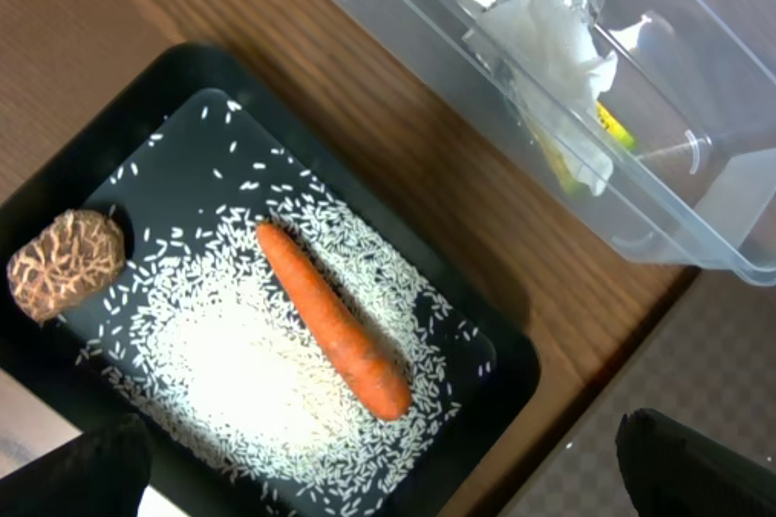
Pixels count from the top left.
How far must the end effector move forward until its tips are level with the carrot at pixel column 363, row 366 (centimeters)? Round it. about 15 cm
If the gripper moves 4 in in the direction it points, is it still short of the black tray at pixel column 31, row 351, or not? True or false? true
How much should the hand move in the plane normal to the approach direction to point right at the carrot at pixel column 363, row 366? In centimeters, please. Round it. left by 1 cm; down by 10 cm
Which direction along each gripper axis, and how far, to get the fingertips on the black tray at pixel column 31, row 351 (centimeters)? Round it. left by 19 cm; down by 9 cm; forward by 15 cm
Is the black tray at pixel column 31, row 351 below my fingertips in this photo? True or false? false
